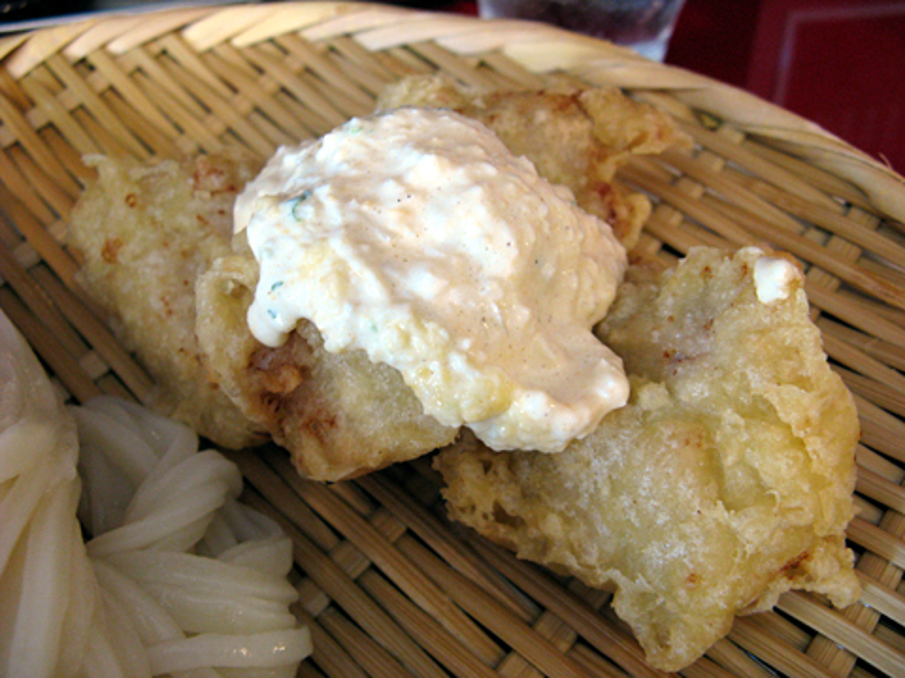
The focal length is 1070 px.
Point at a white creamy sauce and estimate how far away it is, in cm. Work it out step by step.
Location: (444, 272)
Endpoints: (266, 166), (625, 388)
Span in the image = √((625 - 266)² + (388 - 166)²) = 422 px
Physical span ≈ 6.4 cm
Depth = focal length · physical span / span in the image = 1070 · 6.4 / 422 = 16.2 cm
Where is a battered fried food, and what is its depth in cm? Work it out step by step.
Location: (689, 460)
Endpoints: (587, 581), (809, 321)
Span in the image = √((809 - 587)² + (581 - 321)²) = 342 px
Physical span ≈ 5.3 cm
Depth = focal length · physical span / span in the image = 1070 · 5.3 / 342 = 16.6 cm
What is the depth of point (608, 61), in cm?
22.7
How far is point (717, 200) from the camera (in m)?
0.22
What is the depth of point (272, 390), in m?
0.17
